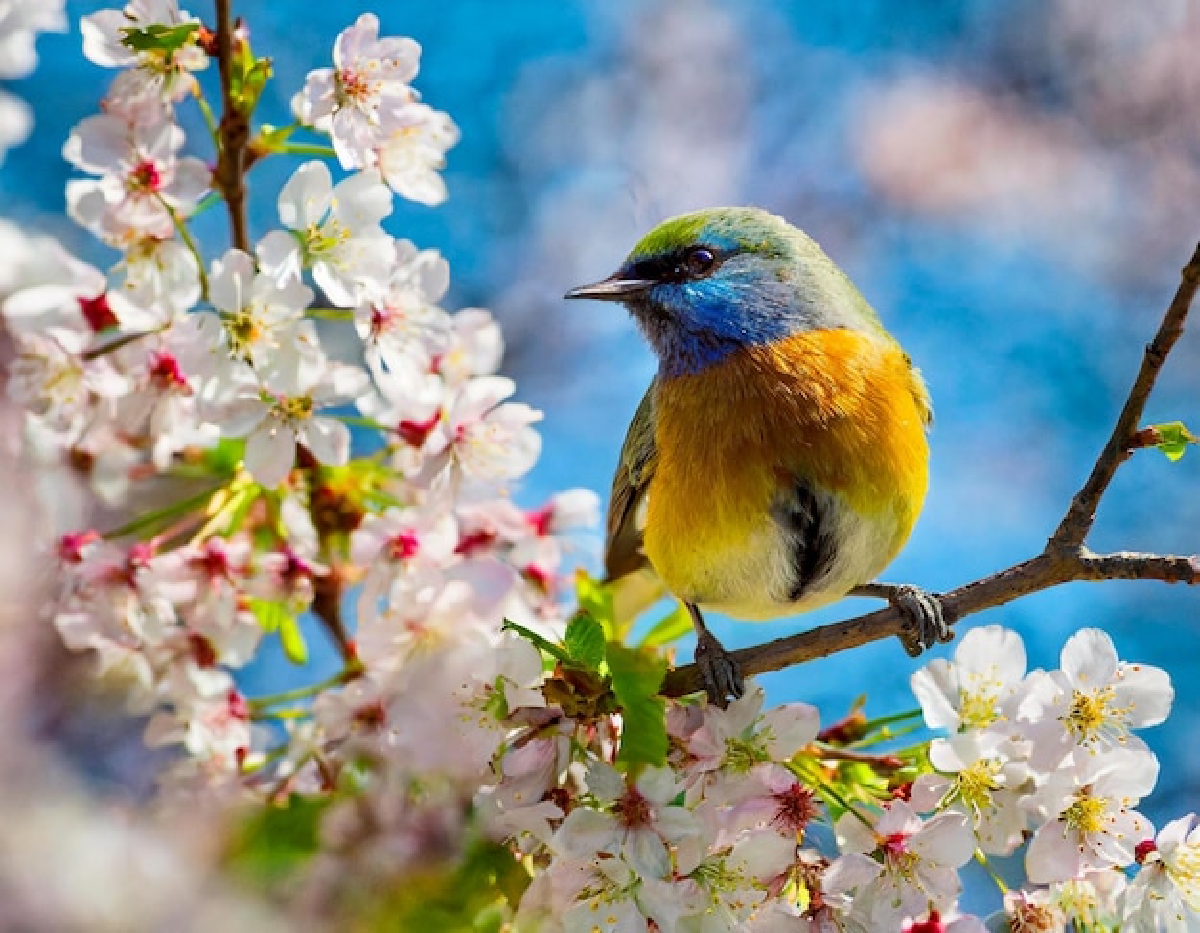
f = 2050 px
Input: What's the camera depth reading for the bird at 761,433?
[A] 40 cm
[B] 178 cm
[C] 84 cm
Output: A
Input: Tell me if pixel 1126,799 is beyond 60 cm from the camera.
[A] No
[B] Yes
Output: A
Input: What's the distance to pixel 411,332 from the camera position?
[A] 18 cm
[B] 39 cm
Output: B
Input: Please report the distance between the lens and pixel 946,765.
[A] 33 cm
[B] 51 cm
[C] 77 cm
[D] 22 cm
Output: A
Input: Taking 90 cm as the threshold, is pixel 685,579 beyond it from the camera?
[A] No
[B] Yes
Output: A
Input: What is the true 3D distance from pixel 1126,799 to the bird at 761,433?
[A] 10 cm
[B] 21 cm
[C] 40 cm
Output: A
